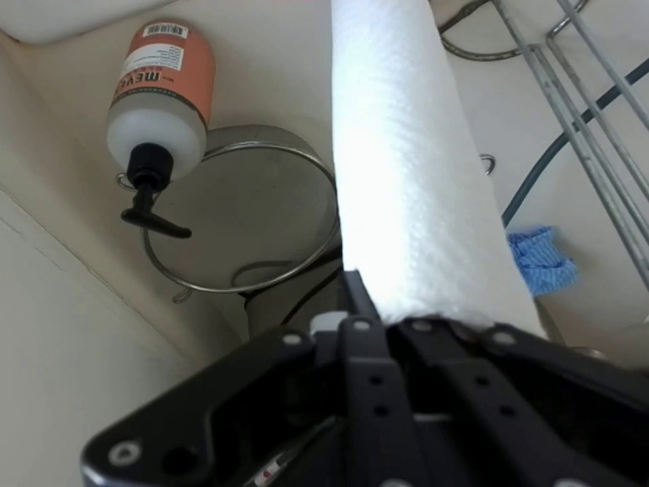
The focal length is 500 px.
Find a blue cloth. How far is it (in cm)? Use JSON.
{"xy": [545, 260], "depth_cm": 54.9}
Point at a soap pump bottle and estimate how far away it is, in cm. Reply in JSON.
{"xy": [183, 81], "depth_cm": 31.9}
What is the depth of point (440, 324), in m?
0.130
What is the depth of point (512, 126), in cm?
45.3
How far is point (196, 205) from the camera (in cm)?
49.8
